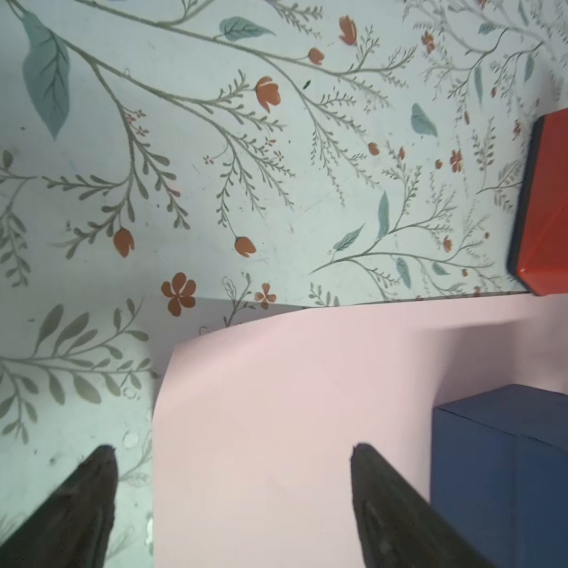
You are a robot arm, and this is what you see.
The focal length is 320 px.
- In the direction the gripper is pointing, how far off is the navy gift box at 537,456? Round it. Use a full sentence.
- Ignoring sideways offset, the navy gift box at 537,456 is ahead of the fingertips along the tool axis by 0.05 m.
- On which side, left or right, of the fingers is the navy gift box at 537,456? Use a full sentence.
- The side of the gripper that the navy gift box at 537,456 is on is the right.
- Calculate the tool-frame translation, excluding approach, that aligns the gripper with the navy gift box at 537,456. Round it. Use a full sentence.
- The in-plane displacement from the gripper axis to the navy gift box at 537,456 amounts to 0.16 m right and 0.07 m down.
